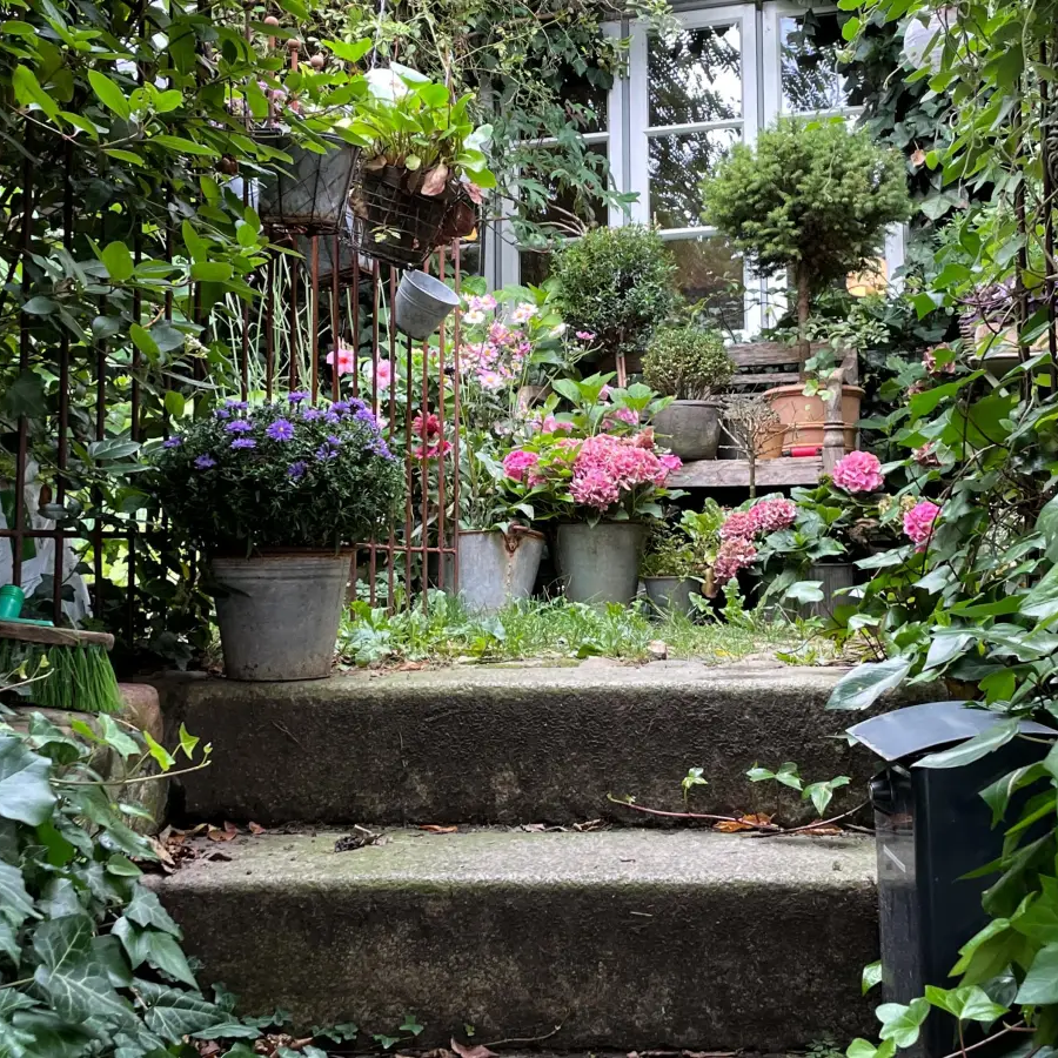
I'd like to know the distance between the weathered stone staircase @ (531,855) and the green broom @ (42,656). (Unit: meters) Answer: 0.75
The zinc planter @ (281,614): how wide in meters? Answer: 0.27
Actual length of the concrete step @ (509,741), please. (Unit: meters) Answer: 1.24
